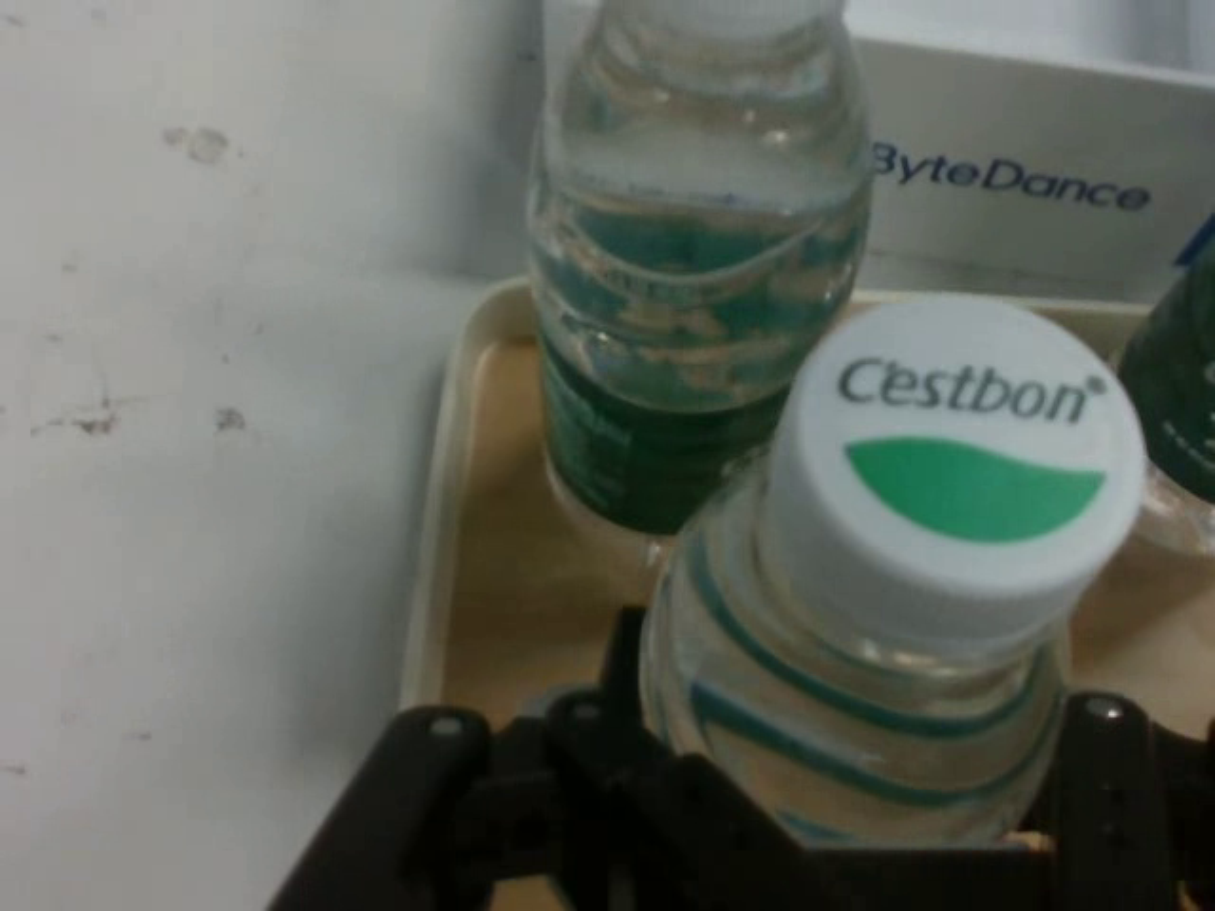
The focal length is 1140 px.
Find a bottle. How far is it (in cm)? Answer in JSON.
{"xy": [697, 204], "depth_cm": 16.2}
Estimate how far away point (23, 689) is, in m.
0.281
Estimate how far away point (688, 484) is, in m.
0.226
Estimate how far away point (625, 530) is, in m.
0.253
